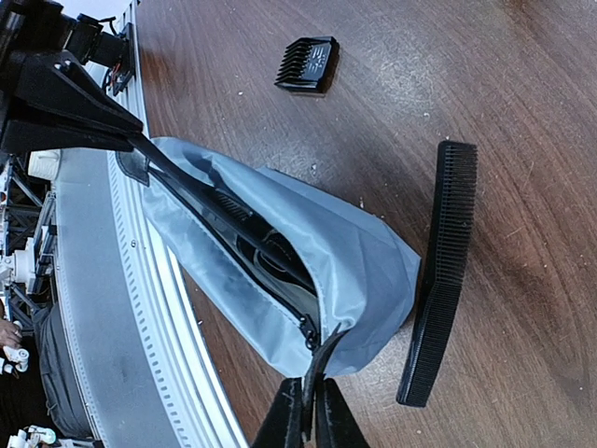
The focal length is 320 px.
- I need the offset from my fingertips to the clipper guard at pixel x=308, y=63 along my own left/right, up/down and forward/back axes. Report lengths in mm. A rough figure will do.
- The fingertips need to go 2 millimeters right, 110 millimeters up and 203 millimeters forward.
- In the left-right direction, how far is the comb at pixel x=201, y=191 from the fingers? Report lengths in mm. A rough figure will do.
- Around 55 millimeters left.
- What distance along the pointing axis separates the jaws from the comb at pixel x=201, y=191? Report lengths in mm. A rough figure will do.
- It's 90 millimeters.
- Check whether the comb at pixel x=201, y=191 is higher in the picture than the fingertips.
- Yes.
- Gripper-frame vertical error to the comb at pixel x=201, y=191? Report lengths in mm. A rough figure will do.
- The up/down move of the end effector in its own frame that lines it up with the comb at pixel x=201, y=191 is 37 millimeters up.
